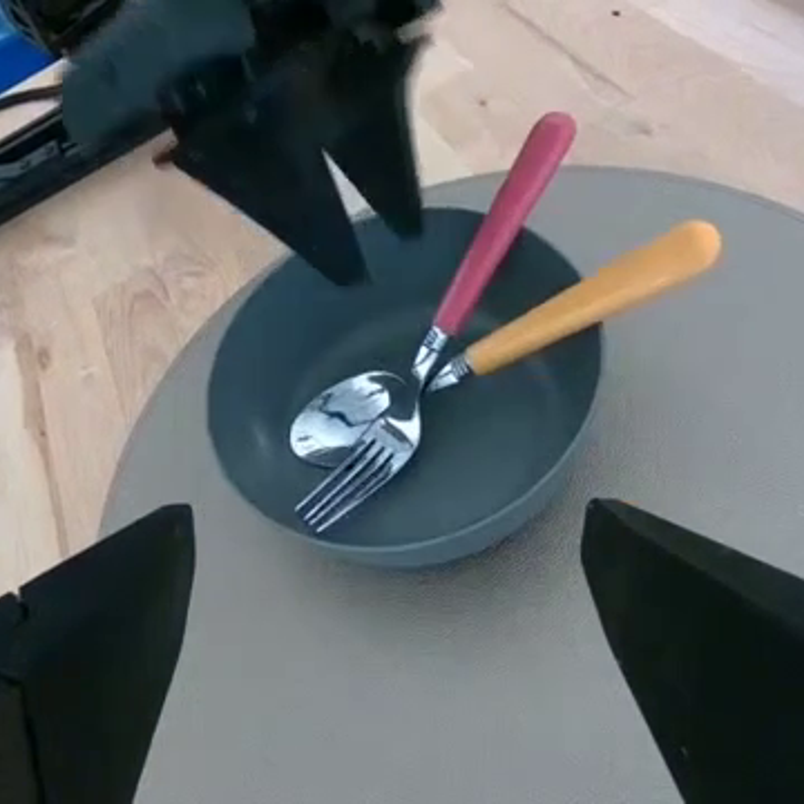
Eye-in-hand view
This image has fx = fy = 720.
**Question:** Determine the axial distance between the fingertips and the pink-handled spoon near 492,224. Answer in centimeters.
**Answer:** 20.3 centimeters.

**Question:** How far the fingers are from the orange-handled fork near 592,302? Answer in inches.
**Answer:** 7.2 inches.

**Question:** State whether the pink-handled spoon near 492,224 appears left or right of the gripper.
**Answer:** Right.

